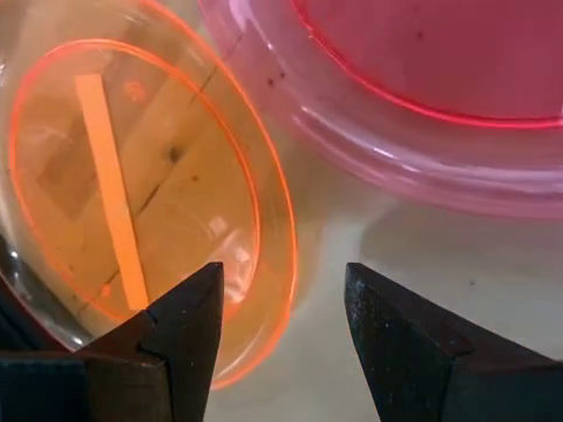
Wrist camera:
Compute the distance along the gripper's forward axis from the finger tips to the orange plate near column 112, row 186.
Around 44 millimeters to go.
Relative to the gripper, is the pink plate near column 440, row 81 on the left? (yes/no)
No.
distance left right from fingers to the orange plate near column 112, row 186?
Roughly 65 millimeters left.
